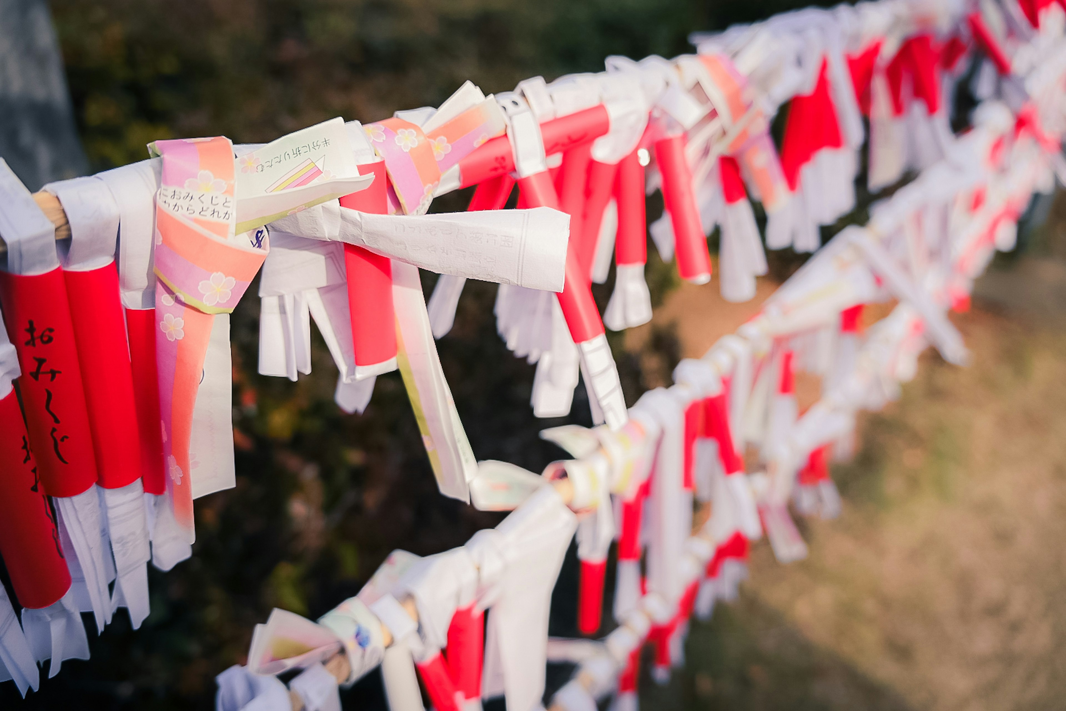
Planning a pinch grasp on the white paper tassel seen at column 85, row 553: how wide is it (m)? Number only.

0.019

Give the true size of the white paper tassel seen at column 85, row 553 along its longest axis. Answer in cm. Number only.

6.0

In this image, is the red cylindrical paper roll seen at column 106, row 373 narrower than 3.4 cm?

Yes.

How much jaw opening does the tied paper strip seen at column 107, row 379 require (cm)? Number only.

2.0

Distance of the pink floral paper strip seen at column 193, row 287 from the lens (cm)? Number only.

31.6

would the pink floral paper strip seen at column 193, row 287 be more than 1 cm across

Yes.

